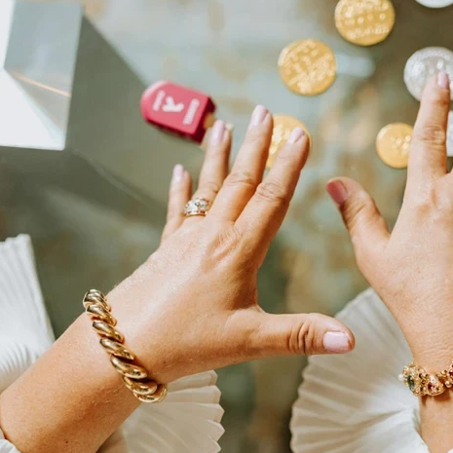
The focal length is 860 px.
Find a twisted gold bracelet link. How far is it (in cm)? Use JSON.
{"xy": [120, 350], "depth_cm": 37.4}
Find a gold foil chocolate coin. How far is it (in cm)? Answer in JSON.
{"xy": [364, 17], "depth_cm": 52.4}
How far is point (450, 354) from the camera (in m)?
0.385
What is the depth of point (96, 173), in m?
0.533
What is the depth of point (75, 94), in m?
0.533
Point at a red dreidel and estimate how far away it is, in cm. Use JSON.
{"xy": [177, 110], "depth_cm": 51.9}
